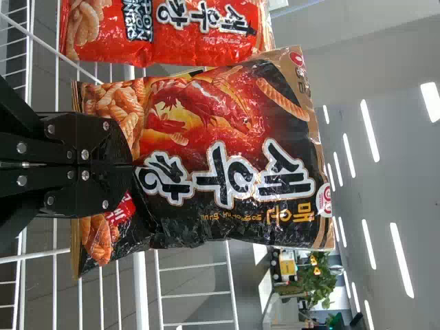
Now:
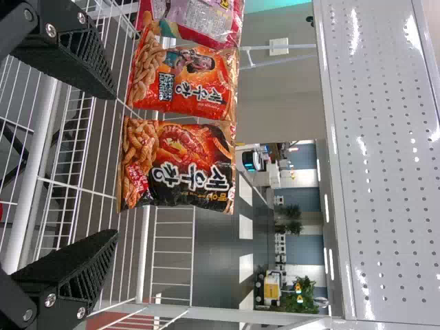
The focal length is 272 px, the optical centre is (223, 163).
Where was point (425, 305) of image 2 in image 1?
out of view
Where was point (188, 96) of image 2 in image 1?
[183, 26]
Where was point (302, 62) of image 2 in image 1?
[307, 13]
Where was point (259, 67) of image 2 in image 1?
hidden
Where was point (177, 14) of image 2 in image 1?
out of view
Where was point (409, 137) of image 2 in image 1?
out of view
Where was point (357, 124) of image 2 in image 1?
out of view
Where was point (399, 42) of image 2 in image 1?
out of view
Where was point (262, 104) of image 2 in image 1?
hidden
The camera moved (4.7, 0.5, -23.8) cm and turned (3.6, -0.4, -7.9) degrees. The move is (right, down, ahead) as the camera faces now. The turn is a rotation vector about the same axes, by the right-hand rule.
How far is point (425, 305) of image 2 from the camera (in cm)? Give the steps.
Match in image 1: out of view, so can't triangulate
Depth by eye ≈ 37.5 cm
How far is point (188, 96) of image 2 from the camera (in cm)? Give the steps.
Match in image 1: (183, 26)
Lens distortion: small
Without the rotation = (183, 26) rotated by (-3.6, 0.4, 7.9) degrees = (204, 43)
Shift in y = 43 − 96 = -53 px
Pixels from centre = 43 − 163 = -120 px
Depth = (focal length × move down − pixels from centre × move ahead) ÷ shift = (272 × 0.5 − (-120) × (-23.8)) ÷ (-53) = (136 − 2856) ÷ (-53) = -2720 ÷ (-53) = 51.3 cm
